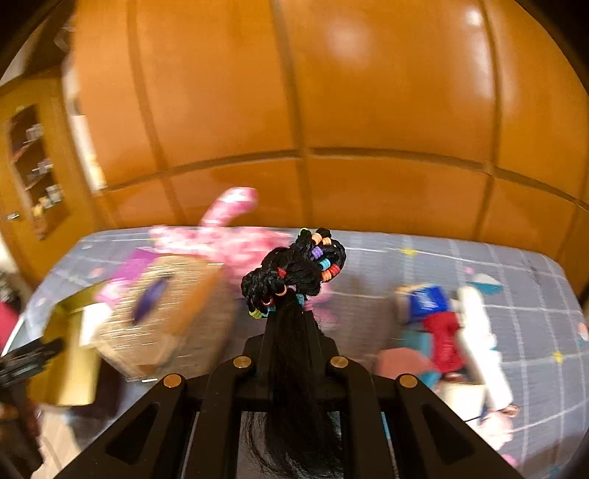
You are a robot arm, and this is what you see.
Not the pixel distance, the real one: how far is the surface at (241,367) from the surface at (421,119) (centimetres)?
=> 42.5 cm
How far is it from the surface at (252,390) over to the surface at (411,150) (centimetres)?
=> 42.1 cm
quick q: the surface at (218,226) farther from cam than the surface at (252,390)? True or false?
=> true
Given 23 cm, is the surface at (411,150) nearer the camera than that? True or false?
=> false
